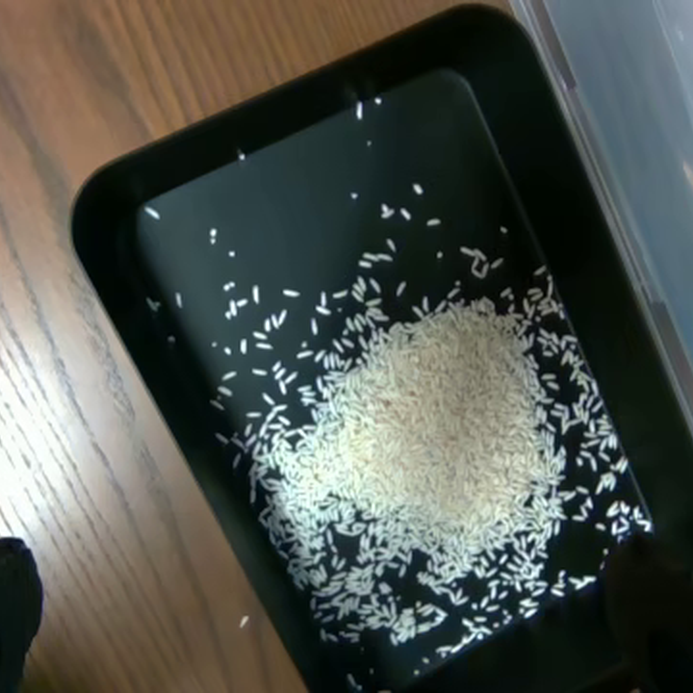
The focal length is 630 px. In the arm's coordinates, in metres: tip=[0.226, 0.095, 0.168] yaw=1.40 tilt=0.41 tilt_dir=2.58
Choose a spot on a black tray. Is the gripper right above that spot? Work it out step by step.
Black tray: pixel (482, 147)
Where the gripper would land: (250, 396)
Error right in the picture ≈ 0.100 m
Error up in the picture ≈ 0.108 m
Picture right, in the arm's axes = (cos(yaw), sin(yaw)) = (cos(1.40), sin(1.40)) = (0.170, 0.985)
Picture up, in the arm's axes = (-sin(yaw), cos(yaw)) = (-0.985, 0.170)
Move = error right × picture right + error up × picture up = 0.100 × (0.170, 0.985) + 0.108 × (-0.985, 0.170) = (-0.089, 0.117) m
Target = tip + move = (0.226, 0.095) + (-0.089, 0.117) = (0.137, 0.212) m
Distance to move = √((-0.089)² + 0.117²) = 0.147 m
Lined up (within 0.02 m)? 0.147 ≥ 0.02, so no
